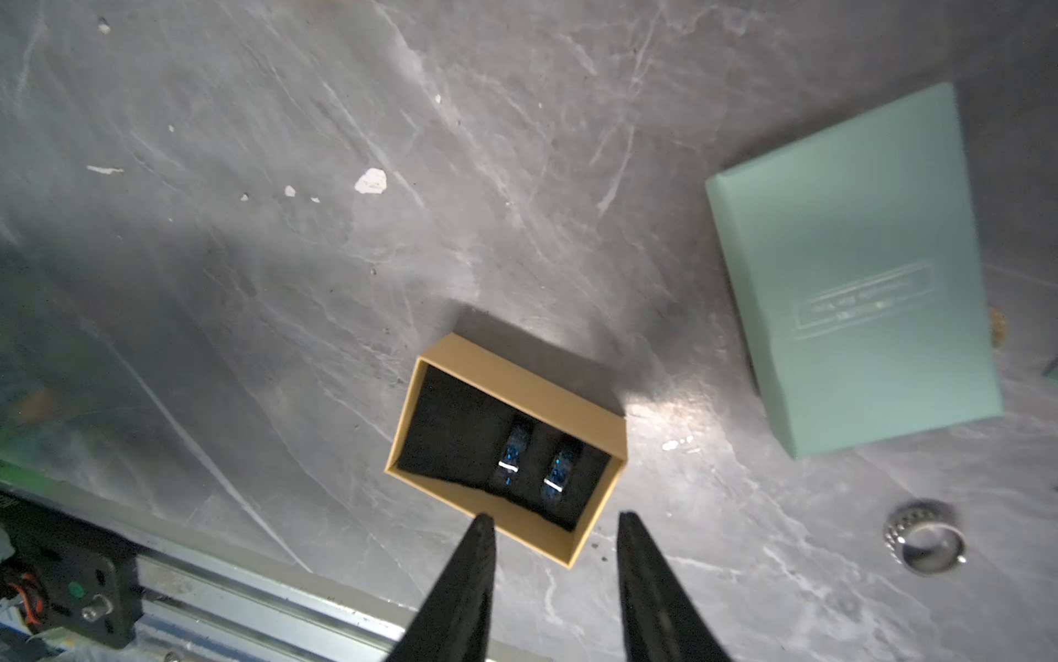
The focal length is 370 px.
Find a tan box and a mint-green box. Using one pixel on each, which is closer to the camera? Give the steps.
Tan box: pixel (471, 364), depth ≈ 13.1 cm
Mint-green box: pixel (843, 217), depth ≈ 9.1 cm
Depths: 9.1 < 13.1
Answer: mint-green box
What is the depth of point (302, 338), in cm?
16.2
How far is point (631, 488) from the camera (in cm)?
15.1
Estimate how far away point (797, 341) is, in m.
0.100
